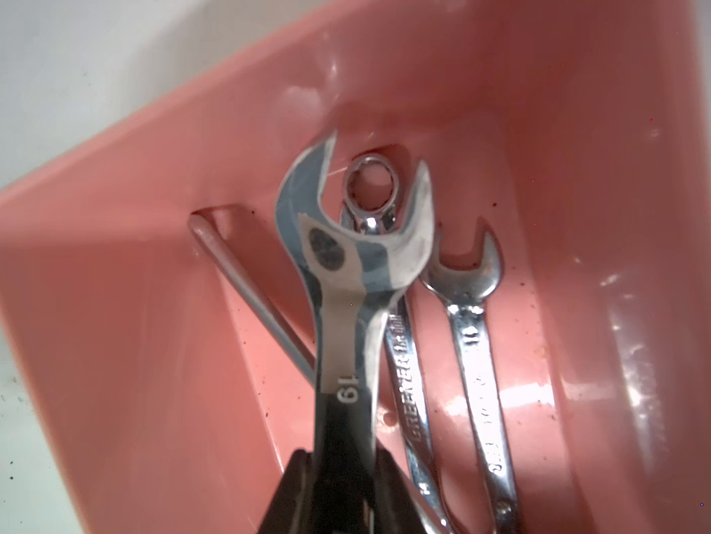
Looking through the camera, the box at (108, 288) is about 12 centimetres away.
Between the spot at pixel (91, 10) and the spot at pixel (10, 511), the greater distance from the camera belongs to the spot at pixel (10, 511).
From the lens, the spot at pixel (178, 6) is about 15 centimetres away.
Looking through the camera, the spot at pixel (533, 341) is about 14 centimetres away.
The image puts the spot at pixel (525, 524) at a depth of 15 centimetres.
In this image, the depth of the spot at pixel (111, 21) is roughly 16 centimetres.
The spot at pixel (527, 446) is at a depth of 14 centimetres.
